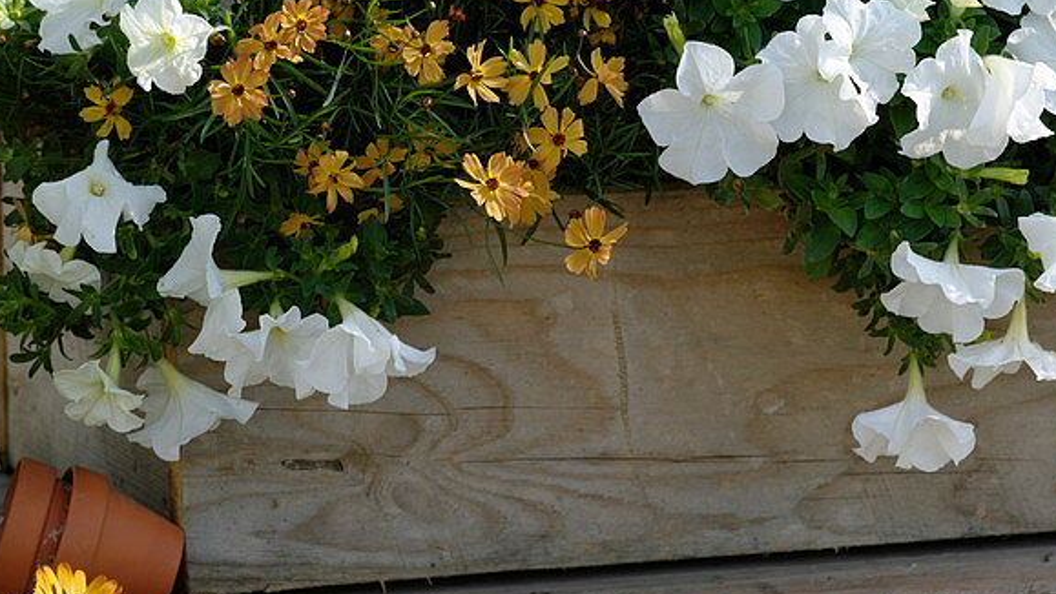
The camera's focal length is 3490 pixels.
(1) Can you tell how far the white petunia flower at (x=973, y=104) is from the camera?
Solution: 144 cm
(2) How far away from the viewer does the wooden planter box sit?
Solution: 156 cm
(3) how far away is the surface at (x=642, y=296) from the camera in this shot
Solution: 153 cm
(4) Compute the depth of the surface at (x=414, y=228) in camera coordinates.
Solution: 147 cm
